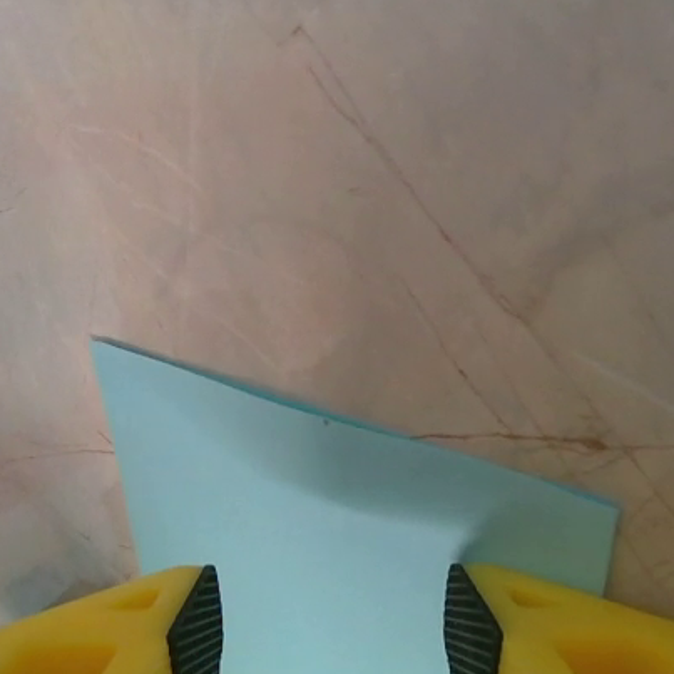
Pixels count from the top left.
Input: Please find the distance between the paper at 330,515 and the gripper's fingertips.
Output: 0.6 in.
